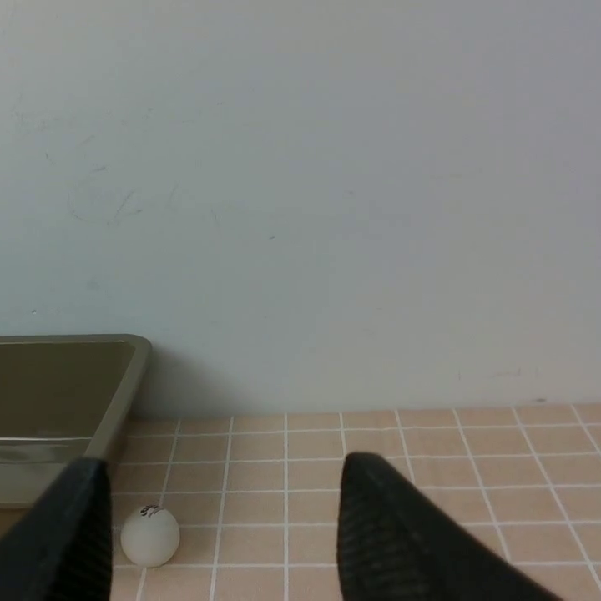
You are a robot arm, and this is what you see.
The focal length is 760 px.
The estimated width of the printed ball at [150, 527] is 4.0 cm.
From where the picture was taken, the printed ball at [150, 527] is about 50.4 cm away.
